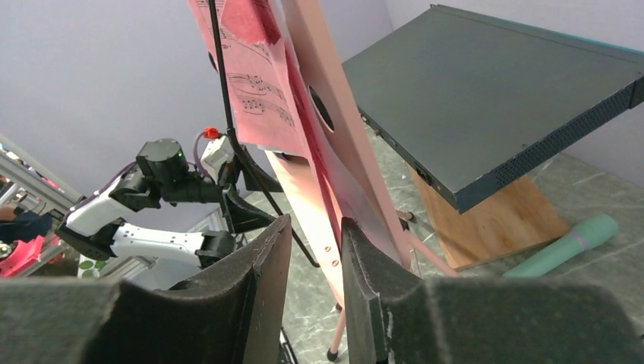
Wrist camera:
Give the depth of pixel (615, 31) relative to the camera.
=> From the lens, pixel (615, 31) is about 49.9 cm away.
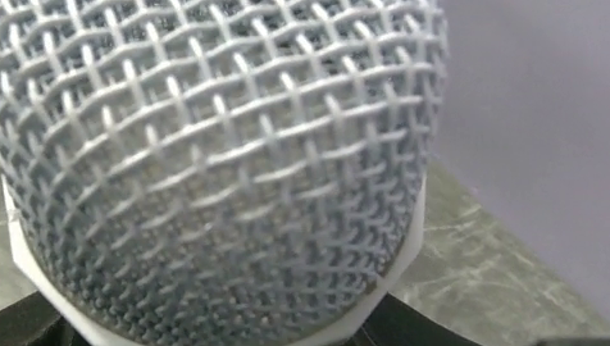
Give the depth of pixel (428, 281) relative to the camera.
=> From the lens, pixel (428, 281) is about 50.5 cm away.
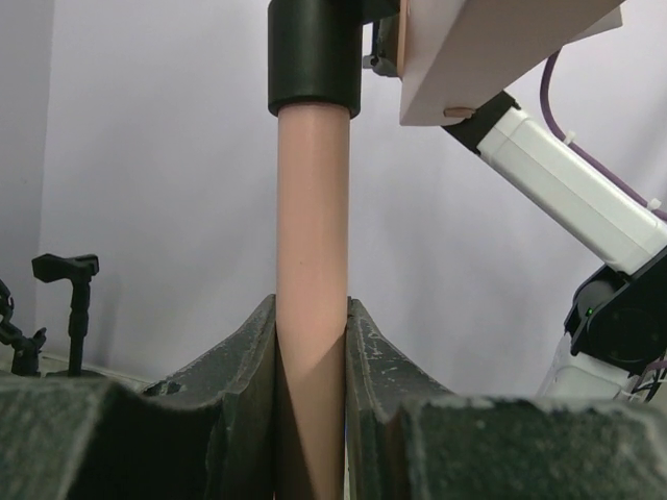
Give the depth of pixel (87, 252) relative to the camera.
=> From the lens, pixel (87, 252) is about 75.0 cm away.
